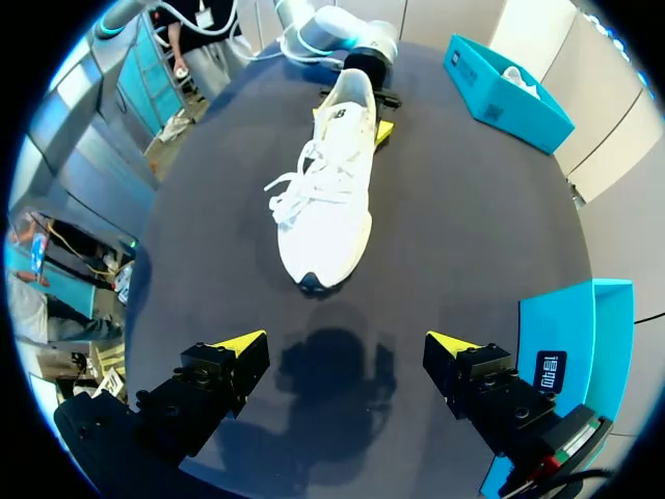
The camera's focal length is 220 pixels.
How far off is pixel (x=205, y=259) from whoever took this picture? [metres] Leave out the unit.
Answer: 0.259
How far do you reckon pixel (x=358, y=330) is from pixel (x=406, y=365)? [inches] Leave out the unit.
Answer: 2.9
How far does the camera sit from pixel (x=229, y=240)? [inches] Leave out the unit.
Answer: 10.6
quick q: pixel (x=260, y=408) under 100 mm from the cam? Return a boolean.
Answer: False
